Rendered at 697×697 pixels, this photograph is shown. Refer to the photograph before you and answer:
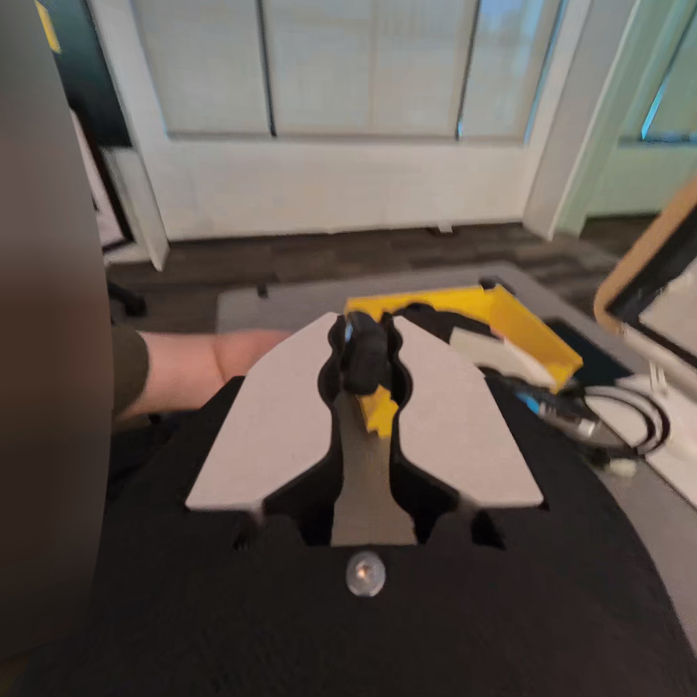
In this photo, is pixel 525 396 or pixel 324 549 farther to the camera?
pixel 525 396

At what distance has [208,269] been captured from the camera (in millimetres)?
2456

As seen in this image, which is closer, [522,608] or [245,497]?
[522,608]

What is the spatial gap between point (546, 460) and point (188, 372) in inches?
17.21

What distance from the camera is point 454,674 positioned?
0.136 feet

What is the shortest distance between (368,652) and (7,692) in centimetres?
34.8

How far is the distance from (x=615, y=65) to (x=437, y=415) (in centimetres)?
363.8

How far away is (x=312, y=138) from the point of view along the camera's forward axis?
2.579 meters

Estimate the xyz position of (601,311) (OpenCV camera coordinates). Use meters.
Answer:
(0.364, -0.053, 0.462)

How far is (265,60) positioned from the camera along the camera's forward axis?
2256 mm

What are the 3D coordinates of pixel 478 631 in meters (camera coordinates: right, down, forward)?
(0.017, 0.037, 0.045)

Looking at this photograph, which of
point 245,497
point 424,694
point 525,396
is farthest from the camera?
point 525,396

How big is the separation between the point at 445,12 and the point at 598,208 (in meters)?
2.555

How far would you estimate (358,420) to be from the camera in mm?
489

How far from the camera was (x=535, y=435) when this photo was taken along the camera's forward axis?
7.6cm

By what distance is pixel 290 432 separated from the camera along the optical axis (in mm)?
80

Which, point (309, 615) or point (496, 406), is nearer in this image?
point (309, 615)

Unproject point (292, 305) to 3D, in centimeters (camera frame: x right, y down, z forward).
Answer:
(-11.6, -9.2, 73.2)

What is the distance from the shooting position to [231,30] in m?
2.132

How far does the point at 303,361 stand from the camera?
4.02 inches

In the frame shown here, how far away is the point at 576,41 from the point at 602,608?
394.3cm

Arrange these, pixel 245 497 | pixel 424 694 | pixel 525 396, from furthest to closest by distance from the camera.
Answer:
1. pixel 525 396
2. pixel 245 497
3. pixel 424 694
